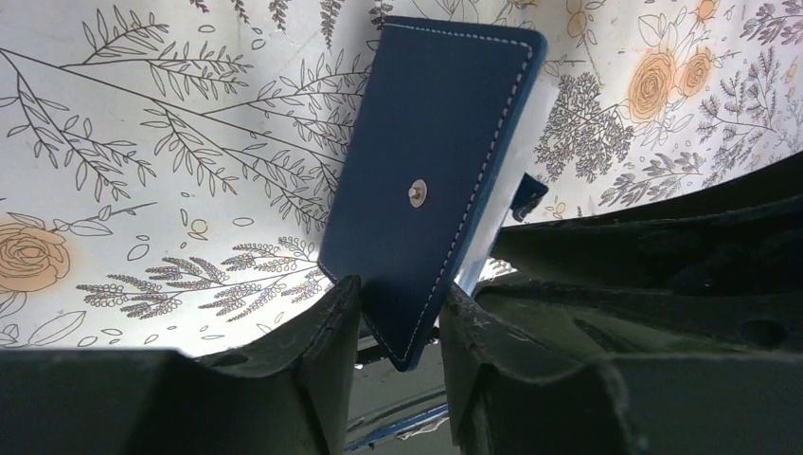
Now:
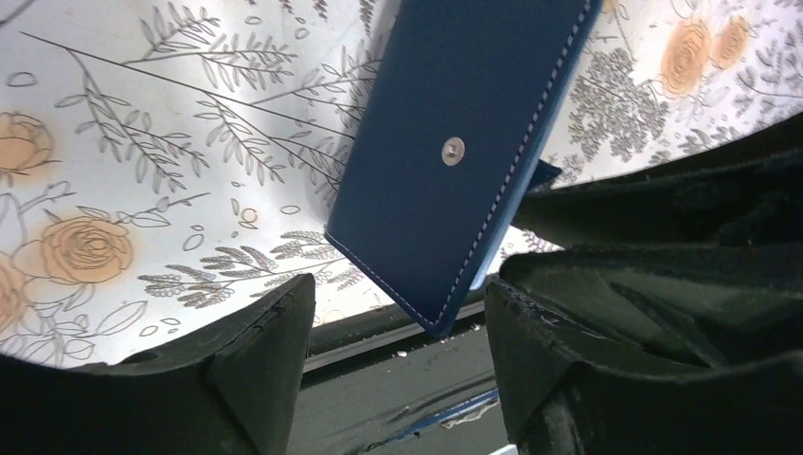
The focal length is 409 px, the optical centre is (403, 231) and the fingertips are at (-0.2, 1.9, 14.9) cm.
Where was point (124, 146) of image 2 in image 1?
[62, 152]
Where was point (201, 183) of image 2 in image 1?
[147, 192]
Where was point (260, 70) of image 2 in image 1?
[213, 80]
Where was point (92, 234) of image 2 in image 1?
[24, 242]
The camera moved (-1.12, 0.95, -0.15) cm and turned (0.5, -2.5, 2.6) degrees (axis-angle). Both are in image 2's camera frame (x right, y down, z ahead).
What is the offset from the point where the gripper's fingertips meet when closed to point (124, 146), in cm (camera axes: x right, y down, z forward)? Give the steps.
Match in image 1: (62, 152)
Lens distortion: small
Without the rotation = (62, 152) rotated by (-0.5, 2.5, -2.6) degrees = (89, 173)
Disparity in x = 89 - 124 = -35 px
Pixels from centre = 89 - 403 = -314 px
Depth = (focal length × move right - pixels from centre × move ahead) / disparity = (409 × (-1.12) - (-314) × (-0.15)) / (-35) = (-458.08 - 47.1) / (-35) = -505.18 / (-35) = 14.4 cm
Right of the camera ≈ -10.0 cm
Down from the camera ≈ -3.1 cm
Offset = (right, down, depth) - fingertips = (-10.0, -3.1, 14.4) - (-0.2, 1.9, 14.9) = (-9.8, -5.0, -0.5) cm
Between the fingers? no
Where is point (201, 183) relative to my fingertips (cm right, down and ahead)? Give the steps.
Match in image 1: (147, 192)
Lens distortion: small
Without the rotation = (147, 192) rotated by (-0.5, 2.5, -2.6) degrees = (170, 207)
Disparity in x = 170 - 201 = -31 px
Pixels from centre = 170 - 403 = -233 px
Depth = (focal length × move right - pixels from centre × move ahead) / disparity = (409 × (-1.12) - (-233) × (-0.15)) / (-31) = (-458.08 - 34.95) / (-31) = -493.03 / (-31) = 15.9 cm
Right of the camera = (x - centre x) × depth / focal length = (201 - 403) × 15.9 / 409 = -7.9 cm
Down from the camera = (y - centre y) × depth / focal length = (183 - 231) × 15.9 / 409 = -1.9 cm
Offset = (right, down, depth) - fingertips = (-7.9, -1.9, 15.9) - (-0.2, 1.9, 14.9) = (-7.7, -3.8, 1.0) cm
Between the fingers? no
